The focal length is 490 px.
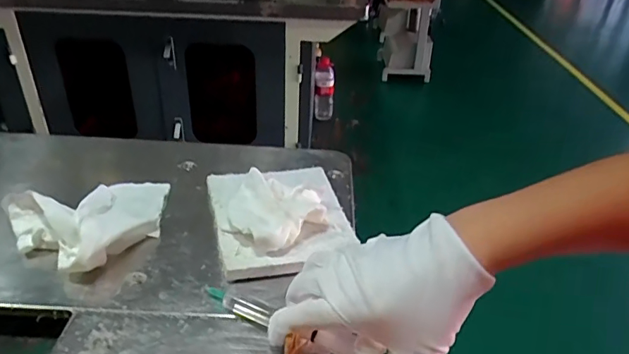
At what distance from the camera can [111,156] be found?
0.604m

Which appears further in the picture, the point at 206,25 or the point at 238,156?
the point at 206,25

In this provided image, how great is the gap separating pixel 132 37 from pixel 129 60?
0.280 ft

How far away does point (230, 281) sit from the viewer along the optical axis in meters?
0.437

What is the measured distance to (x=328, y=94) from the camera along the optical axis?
238.1 cm

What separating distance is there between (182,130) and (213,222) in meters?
1.351

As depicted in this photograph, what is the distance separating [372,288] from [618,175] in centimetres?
19.6

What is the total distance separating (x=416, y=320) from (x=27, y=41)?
1.701 metres

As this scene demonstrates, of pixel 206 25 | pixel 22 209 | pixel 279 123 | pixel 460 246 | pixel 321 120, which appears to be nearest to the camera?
pixel 460 246

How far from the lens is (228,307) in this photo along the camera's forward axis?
1.336ft

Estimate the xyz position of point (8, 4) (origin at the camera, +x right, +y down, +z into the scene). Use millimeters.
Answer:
(-960, -540, 1537)

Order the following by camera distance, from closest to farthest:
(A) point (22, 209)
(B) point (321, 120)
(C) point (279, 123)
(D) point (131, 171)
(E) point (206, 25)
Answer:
1. (A) point (22, 209)
2. (D) point (131, 171)
3. (E) point (206, 25)
4. (C) point (279, 123)
5. (B) point (321, 120)

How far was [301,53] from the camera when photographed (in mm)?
1628

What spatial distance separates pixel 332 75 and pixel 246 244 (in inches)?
77.42

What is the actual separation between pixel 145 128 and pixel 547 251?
5.405ft

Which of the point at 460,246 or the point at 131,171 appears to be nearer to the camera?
the point at 460,246

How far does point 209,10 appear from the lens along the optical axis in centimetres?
152.0

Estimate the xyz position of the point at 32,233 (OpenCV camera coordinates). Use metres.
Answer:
(-0.263, 0.052, 0.458)

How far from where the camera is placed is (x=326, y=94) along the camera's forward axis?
2381 mm

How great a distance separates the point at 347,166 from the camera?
0.628 m

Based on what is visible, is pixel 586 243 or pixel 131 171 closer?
pixel 586 243

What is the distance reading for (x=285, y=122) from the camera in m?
1.739

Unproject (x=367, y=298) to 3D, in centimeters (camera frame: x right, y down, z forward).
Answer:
(3.6, 8.4, 33.8)
